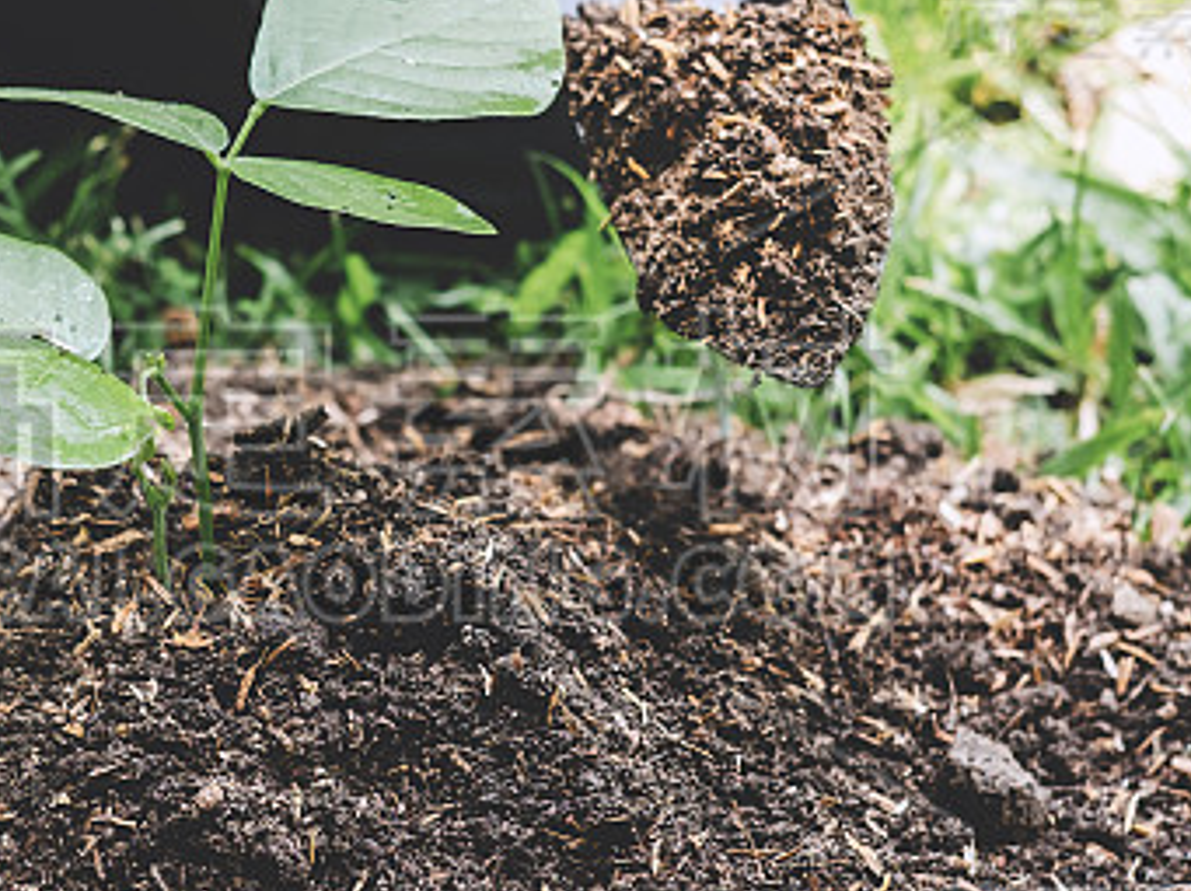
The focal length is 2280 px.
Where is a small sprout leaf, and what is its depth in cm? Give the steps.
Pixel: (406, 33)
Edges: (260, 29), (557, 36)
Size in pixels = √((557 - 260)² + (36 - 29)²) = 297 px
Real size ≈ 6.6 cm
Depth = focal length · real size / size in pixels = 2280 · 6.6 / 297 = 50.7 cm
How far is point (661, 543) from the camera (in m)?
0.587
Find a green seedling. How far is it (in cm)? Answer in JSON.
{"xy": [295, 64], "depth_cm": 50.2}
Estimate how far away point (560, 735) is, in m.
0.526
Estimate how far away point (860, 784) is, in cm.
54.1
